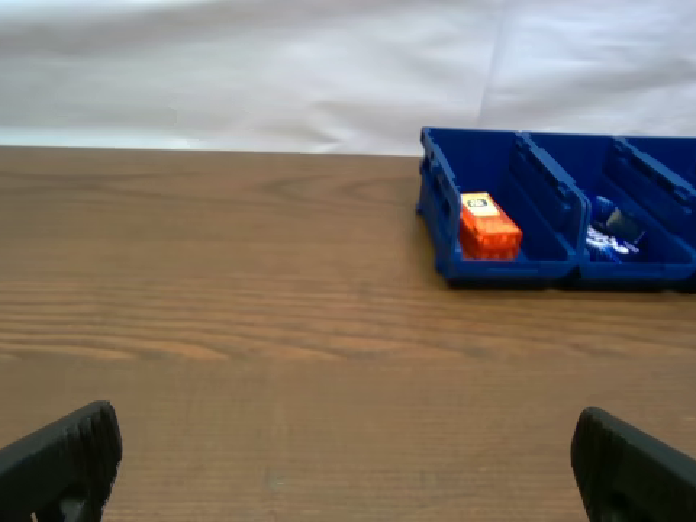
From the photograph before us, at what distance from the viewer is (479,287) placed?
0.392 metres

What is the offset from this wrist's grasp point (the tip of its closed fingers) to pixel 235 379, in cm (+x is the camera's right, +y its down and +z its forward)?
(-7.0, 4.0, 20.2)

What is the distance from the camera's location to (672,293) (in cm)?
40.0

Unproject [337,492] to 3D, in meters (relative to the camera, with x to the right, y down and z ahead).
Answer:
(-0.006, 0.120, 0.242)

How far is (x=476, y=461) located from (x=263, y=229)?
10.97 inches

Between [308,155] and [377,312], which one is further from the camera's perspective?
[308,155]

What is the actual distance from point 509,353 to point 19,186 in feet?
1.657

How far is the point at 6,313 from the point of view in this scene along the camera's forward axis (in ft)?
1.089

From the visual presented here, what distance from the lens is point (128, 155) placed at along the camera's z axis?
556 millimetres

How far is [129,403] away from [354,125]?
1.348ft

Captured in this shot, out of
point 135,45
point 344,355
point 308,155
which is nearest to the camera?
point 344,355

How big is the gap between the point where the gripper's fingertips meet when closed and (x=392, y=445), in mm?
186

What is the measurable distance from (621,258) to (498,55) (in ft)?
0.884

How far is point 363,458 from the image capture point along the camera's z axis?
25.9 cm

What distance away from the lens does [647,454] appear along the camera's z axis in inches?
2.87

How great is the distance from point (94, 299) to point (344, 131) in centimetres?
34.8

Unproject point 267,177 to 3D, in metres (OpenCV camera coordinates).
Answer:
(-0.092, -0.095, 0.536)

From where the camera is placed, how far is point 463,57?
0.533 meters

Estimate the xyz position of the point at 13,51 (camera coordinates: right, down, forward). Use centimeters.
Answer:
(-36.3, -22.7, 49.7)

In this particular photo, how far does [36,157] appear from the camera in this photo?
542 mm

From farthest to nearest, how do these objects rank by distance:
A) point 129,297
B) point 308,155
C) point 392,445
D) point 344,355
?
1. point 308,155
2. point 129,297
3. point 344,355
4. point 392,445

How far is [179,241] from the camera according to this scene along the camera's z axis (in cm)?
42.2

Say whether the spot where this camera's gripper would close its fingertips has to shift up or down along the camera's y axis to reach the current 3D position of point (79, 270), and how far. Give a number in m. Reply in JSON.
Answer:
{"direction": "up", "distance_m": 0.028}

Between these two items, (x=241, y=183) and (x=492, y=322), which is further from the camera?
(x=241, y=183)

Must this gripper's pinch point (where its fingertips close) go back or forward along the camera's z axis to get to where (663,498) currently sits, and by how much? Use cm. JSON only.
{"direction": "back", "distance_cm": 2.9}

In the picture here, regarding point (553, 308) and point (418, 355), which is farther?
point (553, 308)

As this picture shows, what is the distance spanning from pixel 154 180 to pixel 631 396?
1.588ft
